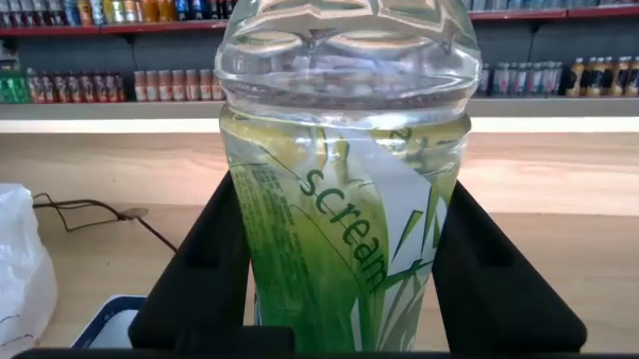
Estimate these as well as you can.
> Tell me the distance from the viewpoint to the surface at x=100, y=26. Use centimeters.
Somewhere near 192.2 cm.
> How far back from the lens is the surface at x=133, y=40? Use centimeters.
It's roughly 215.4 cm from the lens.
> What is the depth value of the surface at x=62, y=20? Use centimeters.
It's about 192.7 cm away.
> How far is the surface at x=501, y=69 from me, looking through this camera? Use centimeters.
195.6 cm or so.
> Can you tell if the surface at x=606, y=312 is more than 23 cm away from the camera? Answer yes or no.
yes
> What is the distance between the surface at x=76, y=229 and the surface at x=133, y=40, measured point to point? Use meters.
Straight line: 2.066 m.
